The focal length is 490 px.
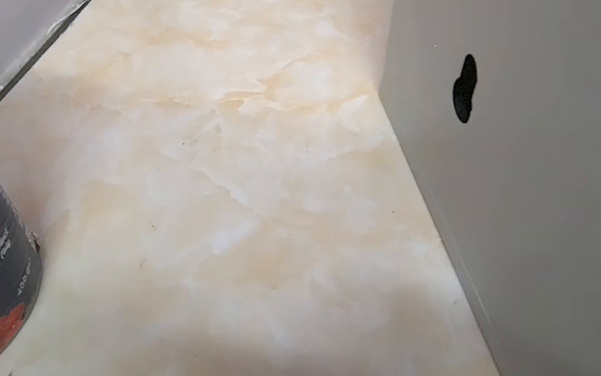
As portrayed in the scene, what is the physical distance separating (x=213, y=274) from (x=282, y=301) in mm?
30

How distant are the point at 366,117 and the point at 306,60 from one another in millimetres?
54

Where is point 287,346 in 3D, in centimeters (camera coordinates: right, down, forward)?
(-0.6, 5.3, 18.6)

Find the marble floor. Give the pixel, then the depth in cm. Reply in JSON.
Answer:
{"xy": [222, 171], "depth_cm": 23.3}

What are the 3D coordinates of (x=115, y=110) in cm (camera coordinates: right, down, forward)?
(-10.2, -4.0, 25.7)

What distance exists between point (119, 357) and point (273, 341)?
57 millimetres

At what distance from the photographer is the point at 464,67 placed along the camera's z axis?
16.7cm

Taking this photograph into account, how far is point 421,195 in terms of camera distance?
8.95 inches

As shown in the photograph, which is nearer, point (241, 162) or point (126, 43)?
point (241, 162)

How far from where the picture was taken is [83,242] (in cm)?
20.9

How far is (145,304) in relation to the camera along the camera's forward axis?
19.4 cm

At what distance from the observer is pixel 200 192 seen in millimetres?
226

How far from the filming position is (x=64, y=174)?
231 millimetres

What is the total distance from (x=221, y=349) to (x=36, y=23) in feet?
1.029

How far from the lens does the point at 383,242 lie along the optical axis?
0.213 meters

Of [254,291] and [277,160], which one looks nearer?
[254,291]

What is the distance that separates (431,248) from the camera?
0.212m

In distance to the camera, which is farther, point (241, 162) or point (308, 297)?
point (241, 162)
